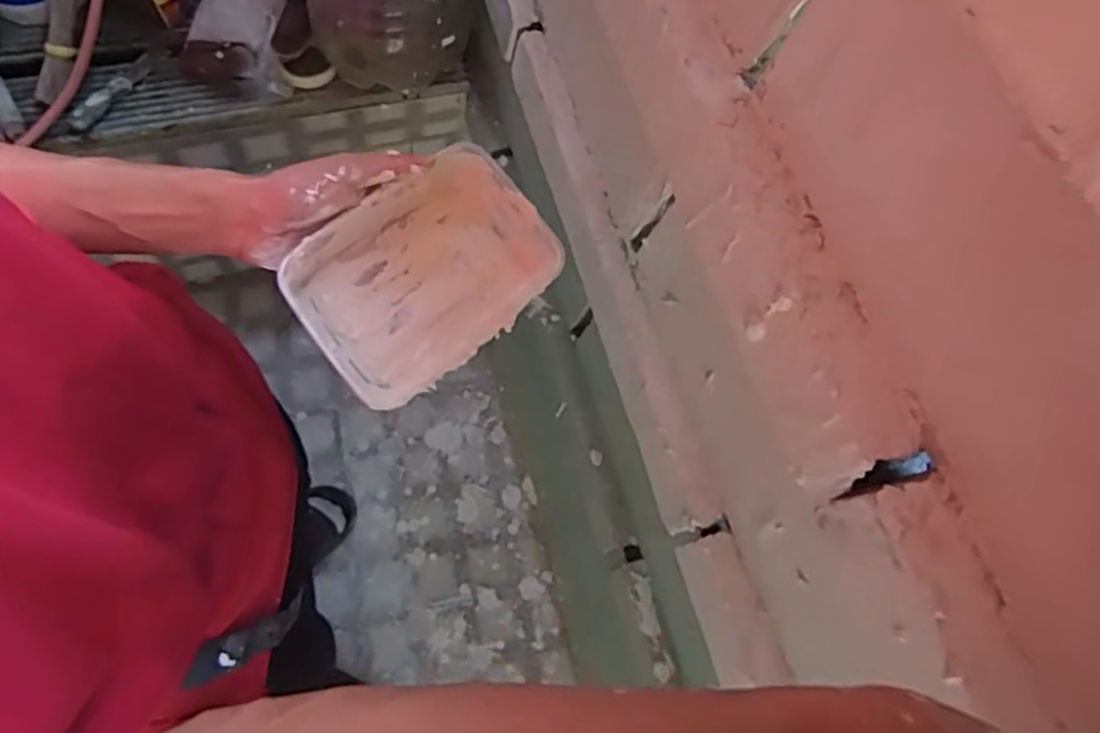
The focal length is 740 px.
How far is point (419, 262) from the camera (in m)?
0.450
